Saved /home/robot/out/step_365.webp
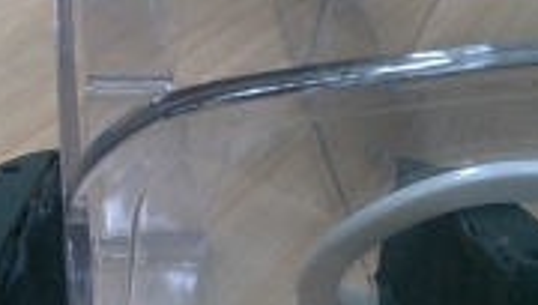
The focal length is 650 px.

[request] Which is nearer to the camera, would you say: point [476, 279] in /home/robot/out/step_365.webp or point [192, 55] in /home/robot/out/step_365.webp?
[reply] point [476, 279] in /home/robot/out/step_365.webp
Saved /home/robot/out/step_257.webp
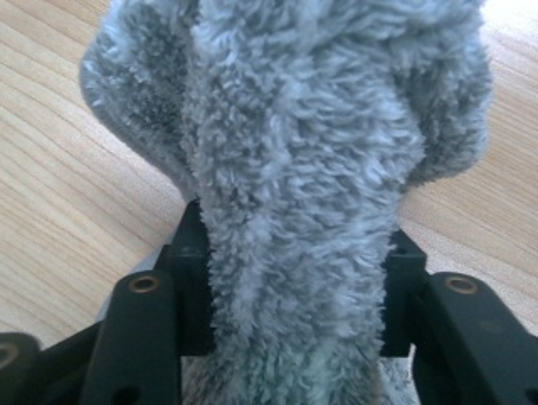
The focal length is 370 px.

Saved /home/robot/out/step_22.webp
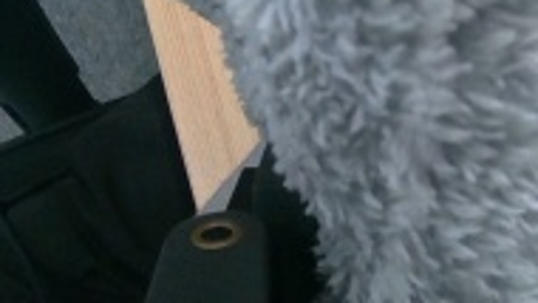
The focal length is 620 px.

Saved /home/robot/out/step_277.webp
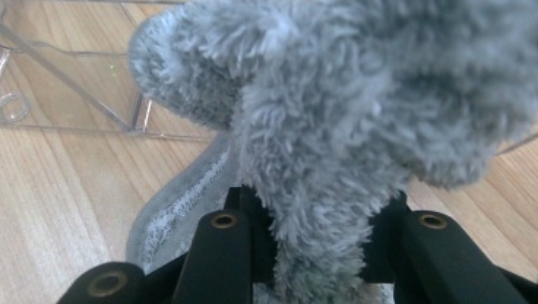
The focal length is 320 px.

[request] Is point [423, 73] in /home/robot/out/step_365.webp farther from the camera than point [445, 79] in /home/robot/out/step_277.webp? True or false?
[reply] true
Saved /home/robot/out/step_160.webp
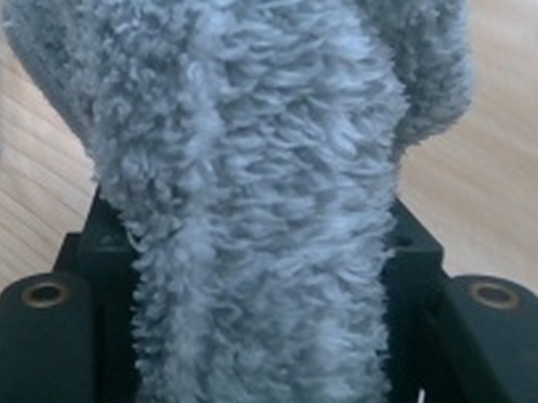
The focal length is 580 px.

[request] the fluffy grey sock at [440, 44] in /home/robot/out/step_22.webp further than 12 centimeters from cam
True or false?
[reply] false
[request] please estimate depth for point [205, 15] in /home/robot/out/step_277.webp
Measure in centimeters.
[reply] approx. 7.2 centimeters
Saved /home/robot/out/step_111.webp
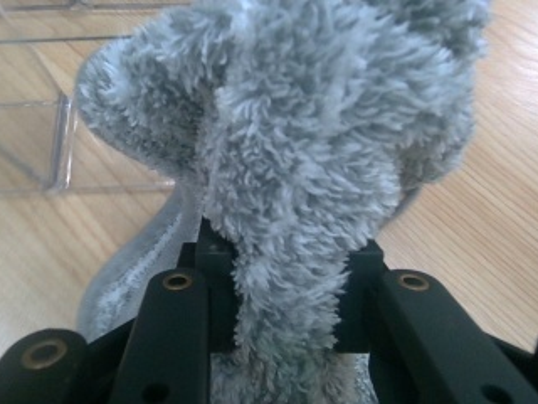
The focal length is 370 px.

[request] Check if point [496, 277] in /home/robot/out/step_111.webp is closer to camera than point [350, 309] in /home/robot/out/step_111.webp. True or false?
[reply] false
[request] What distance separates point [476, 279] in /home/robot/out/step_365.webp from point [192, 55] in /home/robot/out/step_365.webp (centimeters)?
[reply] approx. 21.3 centimeters
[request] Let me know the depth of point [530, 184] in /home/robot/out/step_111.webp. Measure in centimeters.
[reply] approx. 16.1 centimeters
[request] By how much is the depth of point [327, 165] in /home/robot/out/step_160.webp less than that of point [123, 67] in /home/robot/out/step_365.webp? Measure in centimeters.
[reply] 19.8 centimeters
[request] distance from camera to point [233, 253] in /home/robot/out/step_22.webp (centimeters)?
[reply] approx. 7.1 centimeters
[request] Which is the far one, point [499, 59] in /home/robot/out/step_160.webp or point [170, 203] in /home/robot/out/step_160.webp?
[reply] point [499, 59] in /home/robot/out/step_160.webp
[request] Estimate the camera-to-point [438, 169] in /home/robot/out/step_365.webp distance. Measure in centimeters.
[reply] approx. 9.4 centimeters
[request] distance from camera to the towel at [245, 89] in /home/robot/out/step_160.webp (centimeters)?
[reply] approx. 6.8 centimeters
